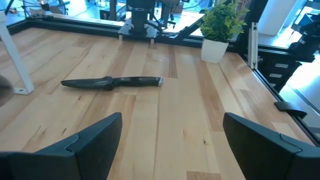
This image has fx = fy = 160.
Along the approach axis only, how far from the fingertips to the small potted plant @ 219,29 (millimetres)? Number only.
Answer: 353
To aim the TCP right at the small potted plant @ 219,29, is that up or down in the image?
Answer: up
How much lateral travel brings the tool tip in line with the small potted plant @ 219,29 (millimetres)? Number only. Count right as positive.
Answer: 140
